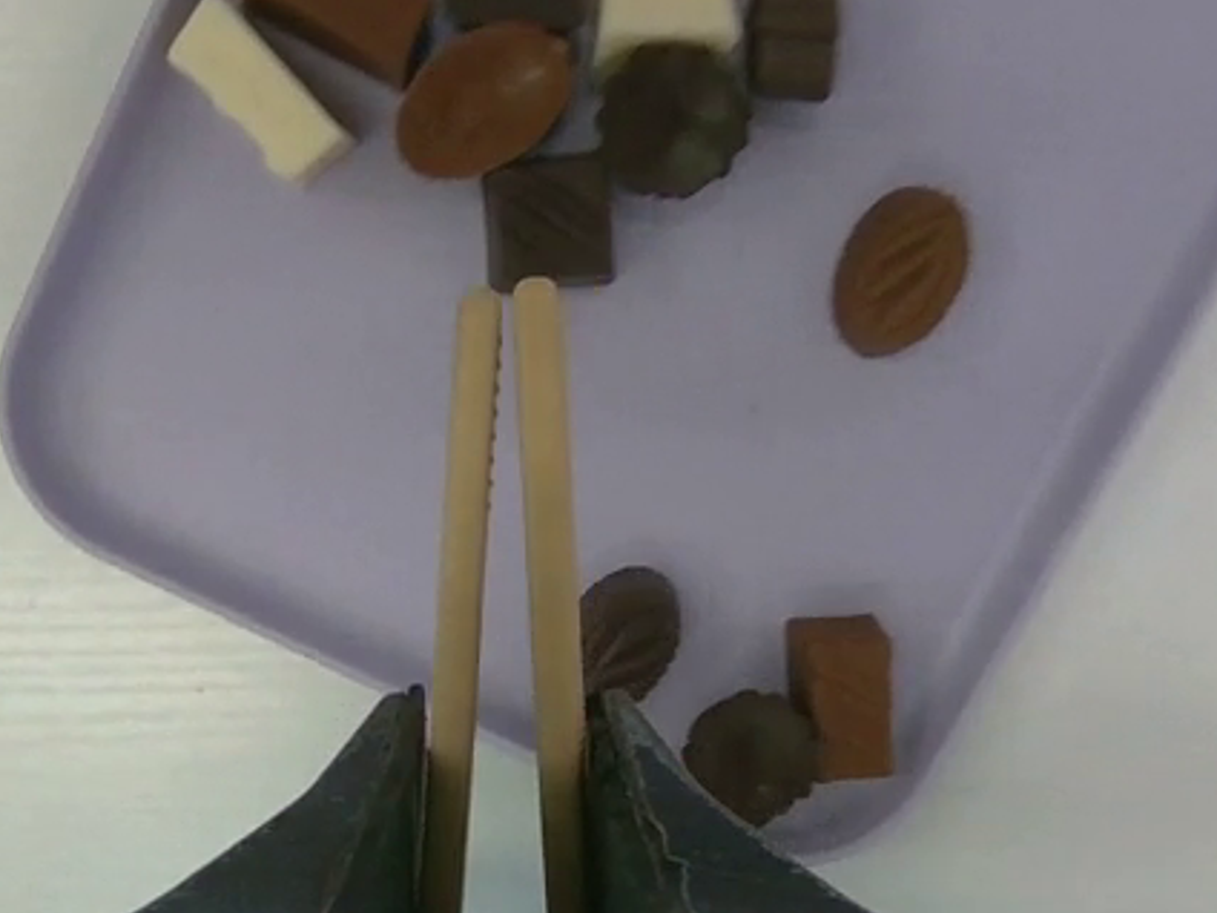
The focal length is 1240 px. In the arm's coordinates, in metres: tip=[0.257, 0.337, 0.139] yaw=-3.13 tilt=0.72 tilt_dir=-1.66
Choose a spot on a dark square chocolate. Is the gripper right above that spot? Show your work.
Dark square chocolate: pixel (546, 196)
Spot straight below the gripper: (464, 551)
Error right in the image ≈ 0.016 m
Error up in the image ≈ 0.074 m
Image right, in the arm's axes = (cos(yaw), sin(yaw)) = (cos(-3.13), sin(-3.13)) = (-1.000, -0.012)
Image up, in the arm's axes = (-sin(yaw), cos(yaw)) = (0.012, -1.000)
Move = error right × image right + error up × image up = 0.016 × (-1.000, -0.012) + 0.074 × (0.012, -1.000) = (-0.015, -0.074) m
New position = tip + move = (0.257, 0.337) + (-0.015, -0.074) = (0.242, 0.263) m
Length of the move = √((-0.015)² + (-0.074)²) = 0.076 m
Lined up (within 0.02 m)? 0.076 ≥ 0.02, so no
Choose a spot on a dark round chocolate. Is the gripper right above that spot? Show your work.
Dark round chocolate: pixel (750, 742)
Spot straight below the gripper: (464, 551)
Error right in the image ≈ 0.059 m
Error up in the image ≈ -0.038 m
Image right, in the arm's axes = (cos(yaw), sin(yaw)) = (cos(-3.13), sin(-3.13)) = (-1.000, -0.012)
Image up, in the arm's axes = (-sin(yaw), cos(yaw)) = (0.012, -1.000)
Move = error right × image right + error up × image up = 0.059 × (-1.000, -0.012) + (-0.038) × (0.012, -1.000) = (-0.059, 0.037) m
New position = tip + move = (0.257, 0.337) + (-0.059, 0.037) = (0.198, 0.374) m
Length of the move = √((-0.059)² + 0.037²) = 0.070 m
Lined up (within 0.02 m)? 0.070 ≥ 0.02, so no
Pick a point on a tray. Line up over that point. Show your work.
Tray: pixel (1095, 27)
Spot straight below the gripper: (464, 551)
Error right in the image ≈ 0.133 m
Error up in the image ≈ 0.111 m
Image right, in the arm's axes = (cos(yaw), sin(yaw)) = (cos(-3.13), sin(-3.13)) = (-1.000, -0.012)
Image up, in the arm's axes = (-sin(yaw), cos(yaw)) = (0.012, -1.000)
Move = error right × image right + error up × image up = 0.133 × (-1.000, -0.012) + 0.111 × (0.012, -1.000) = (-0.132, -0.113) m
New position = tip + move = (0.257, 0.337) + (-0.132, -0.113) = (0.125, 0.224) m
Length of the move = √((-0.132)² + (-0.113)²) = 0.174 m
Lined up before moving (within 0.02 m)? 0.174 ≥ 0.02, so no
